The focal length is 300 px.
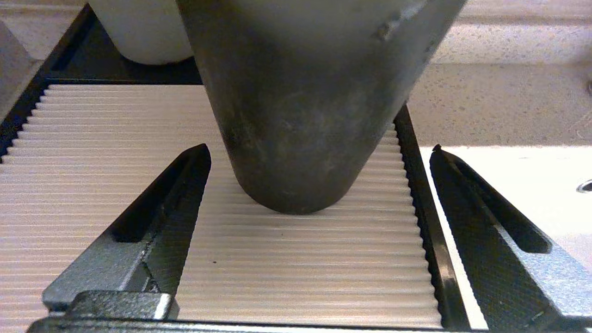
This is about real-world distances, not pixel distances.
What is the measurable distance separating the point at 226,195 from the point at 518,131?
0.862ft

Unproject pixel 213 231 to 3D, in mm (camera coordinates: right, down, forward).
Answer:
(-36, 27, 132)

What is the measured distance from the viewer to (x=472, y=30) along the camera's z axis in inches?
11.12

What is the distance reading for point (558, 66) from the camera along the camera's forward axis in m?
0.310

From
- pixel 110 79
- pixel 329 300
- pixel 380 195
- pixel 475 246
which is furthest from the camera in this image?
pixel 110 79

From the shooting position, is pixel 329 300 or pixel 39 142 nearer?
pixel 329 300

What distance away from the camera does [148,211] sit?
82mm

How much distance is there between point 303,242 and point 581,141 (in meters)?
0.284

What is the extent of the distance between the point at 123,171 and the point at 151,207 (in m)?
0.081

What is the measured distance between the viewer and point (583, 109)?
279 mm

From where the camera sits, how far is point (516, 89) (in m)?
0.290

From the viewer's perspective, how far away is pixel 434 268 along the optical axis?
0.410 ft

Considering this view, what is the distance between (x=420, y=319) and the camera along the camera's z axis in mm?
114

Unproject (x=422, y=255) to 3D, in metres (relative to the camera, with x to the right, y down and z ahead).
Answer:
(0.055, 0.036, 0.128)

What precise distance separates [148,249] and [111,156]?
0.346 ft

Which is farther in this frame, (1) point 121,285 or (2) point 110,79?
(2) point 110,79

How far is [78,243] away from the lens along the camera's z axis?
12.8cm

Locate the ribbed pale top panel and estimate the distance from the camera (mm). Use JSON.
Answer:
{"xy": [93, 161], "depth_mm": 153}

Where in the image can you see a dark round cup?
[296,116]
